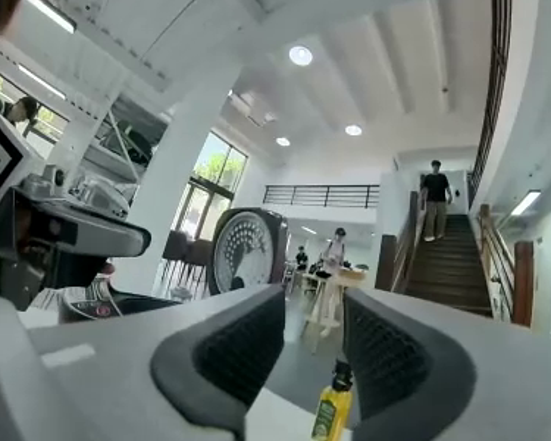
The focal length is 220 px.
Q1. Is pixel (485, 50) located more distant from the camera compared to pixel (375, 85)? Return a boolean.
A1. False

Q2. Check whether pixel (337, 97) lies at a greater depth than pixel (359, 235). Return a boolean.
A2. False

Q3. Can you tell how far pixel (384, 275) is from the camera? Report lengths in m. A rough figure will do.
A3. 2.2 m

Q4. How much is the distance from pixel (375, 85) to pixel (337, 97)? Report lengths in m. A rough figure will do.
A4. 1.3 m

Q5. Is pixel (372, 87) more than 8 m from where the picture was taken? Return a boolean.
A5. False

